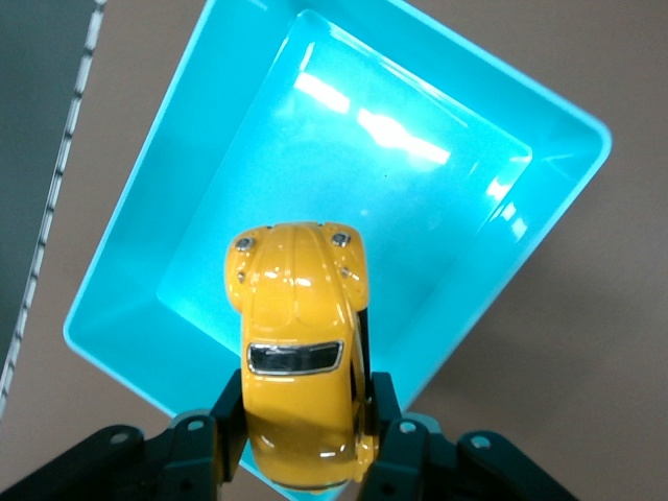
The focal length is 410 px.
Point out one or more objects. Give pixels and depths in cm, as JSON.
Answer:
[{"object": "car", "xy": [300, 359], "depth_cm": 12.7}, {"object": "bin", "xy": [125, 272], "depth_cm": 33.4}]

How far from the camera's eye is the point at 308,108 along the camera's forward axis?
0.34m

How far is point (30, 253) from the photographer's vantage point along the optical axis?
415mm

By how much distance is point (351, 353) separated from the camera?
13.1 cm

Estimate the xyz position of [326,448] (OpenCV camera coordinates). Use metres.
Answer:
(-0.004, 0.063, 0.132)

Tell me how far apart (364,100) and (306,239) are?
234 mm

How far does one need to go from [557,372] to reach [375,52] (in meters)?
0.31

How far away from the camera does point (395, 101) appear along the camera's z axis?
32.7 cm

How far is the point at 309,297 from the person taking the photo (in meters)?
0.13

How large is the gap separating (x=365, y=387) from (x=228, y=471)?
0.173ft

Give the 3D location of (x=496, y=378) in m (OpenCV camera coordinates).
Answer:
(0.142, 0.110, 0.358)

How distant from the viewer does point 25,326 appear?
0.44 meters

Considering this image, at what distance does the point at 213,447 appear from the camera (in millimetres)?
108

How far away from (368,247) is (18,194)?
35.6 cm

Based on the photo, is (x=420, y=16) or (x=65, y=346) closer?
(x=420, y=16)

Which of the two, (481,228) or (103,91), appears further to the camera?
(103,91)

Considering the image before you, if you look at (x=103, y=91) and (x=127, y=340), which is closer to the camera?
(x=127, y=340)

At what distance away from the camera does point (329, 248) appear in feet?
0.44
